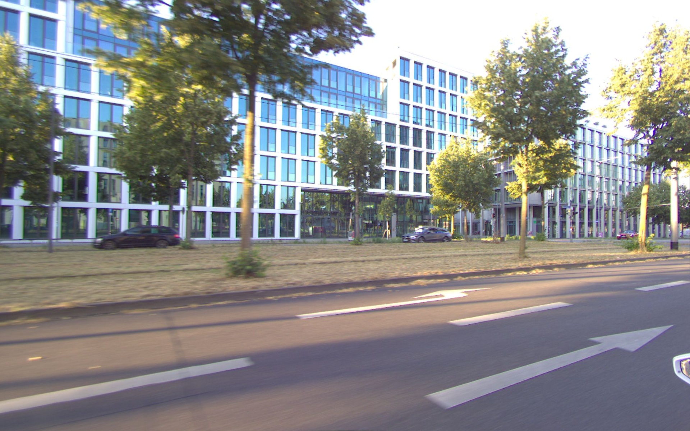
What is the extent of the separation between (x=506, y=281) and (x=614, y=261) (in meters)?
7.54

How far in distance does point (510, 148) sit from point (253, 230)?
115ft

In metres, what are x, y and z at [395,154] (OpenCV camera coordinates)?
(7.22, -9.33, 53.85)

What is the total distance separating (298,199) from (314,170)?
14.7 ft

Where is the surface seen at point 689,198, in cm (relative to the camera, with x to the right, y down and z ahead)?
(7679, -426, 7959)

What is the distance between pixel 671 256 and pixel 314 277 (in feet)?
54.2

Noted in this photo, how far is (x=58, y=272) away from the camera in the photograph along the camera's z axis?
29.8 feet

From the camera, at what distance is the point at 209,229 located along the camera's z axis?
40.4 m

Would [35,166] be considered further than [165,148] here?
Yes

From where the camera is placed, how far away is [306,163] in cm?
4656

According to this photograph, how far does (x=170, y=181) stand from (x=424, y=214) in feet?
139

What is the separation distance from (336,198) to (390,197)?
2825cm

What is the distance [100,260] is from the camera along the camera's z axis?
12.0 meters

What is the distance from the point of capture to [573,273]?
33.6 ft

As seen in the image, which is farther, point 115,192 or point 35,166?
point 115,192

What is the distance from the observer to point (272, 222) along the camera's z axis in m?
44.1

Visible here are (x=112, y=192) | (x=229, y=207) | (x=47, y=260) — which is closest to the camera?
(x=47, y=260)

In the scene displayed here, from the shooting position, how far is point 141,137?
17344 mm

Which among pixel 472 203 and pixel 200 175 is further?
pixel 472 203

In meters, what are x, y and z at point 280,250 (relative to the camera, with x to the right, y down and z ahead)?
(-3.20, 1.48, 16.96)

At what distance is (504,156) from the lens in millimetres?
12401

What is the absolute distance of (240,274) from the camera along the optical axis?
769 centimetres

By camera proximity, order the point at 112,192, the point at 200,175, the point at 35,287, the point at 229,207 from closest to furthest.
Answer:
the point at 35,287
the point at 200,175
the point at 112,192
the point at 229,207
